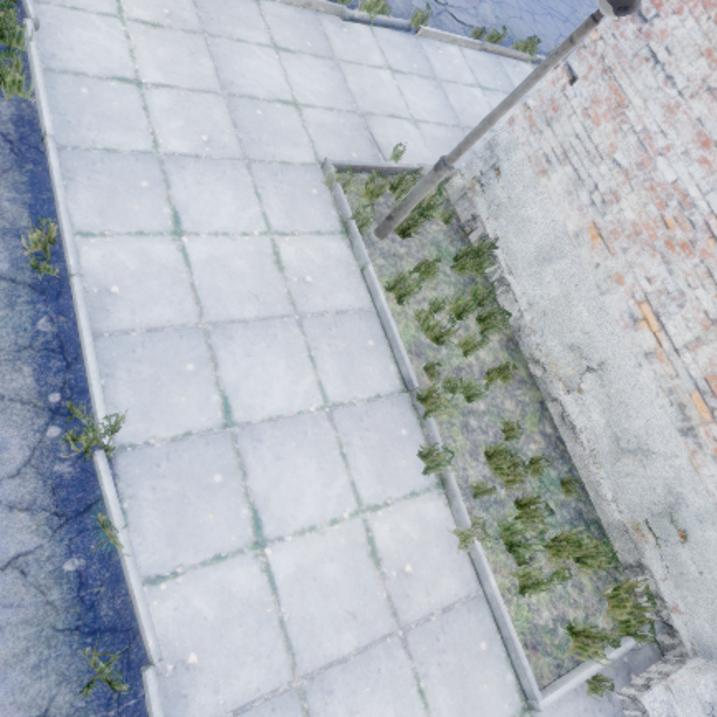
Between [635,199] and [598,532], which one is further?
[598,532]

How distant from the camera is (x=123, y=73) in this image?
5467mm

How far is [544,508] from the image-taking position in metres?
5.51

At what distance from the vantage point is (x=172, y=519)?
156 inches

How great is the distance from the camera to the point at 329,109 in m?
6.99

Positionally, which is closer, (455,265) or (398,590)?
(398,590)

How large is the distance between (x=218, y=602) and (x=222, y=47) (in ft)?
20.8

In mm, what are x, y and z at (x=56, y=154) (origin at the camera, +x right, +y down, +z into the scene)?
(-2765, -1870, 4522)

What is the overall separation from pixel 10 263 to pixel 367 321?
345 centimetres

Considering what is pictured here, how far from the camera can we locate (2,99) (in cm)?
461

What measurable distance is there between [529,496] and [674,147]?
3.71 metres

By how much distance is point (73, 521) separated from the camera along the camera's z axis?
362 centimetres

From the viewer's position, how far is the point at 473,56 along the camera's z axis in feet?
31.7

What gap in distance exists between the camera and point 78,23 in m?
5.43

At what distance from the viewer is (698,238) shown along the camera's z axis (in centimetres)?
522

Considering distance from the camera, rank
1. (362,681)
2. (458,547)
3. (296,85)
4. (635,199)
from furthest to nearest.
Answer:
(296,85), (635,199), (458,547), (362,681)

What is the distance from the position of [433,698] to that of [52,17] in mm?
7583

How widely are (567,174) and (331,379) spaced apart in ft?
11.6

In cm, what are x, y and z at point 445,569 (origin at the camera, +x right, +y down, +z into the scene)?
(77, 194, 506)

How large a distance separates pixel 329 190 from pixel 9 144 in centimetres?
339

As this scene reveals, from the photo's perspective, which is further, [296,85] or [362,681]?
[296,85]

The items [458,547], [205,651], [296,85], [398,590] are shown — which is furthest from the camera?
[296,85]

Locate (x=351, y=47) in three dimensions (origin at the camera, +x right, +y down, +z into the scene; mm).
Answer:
(-142, -4692, 7859)
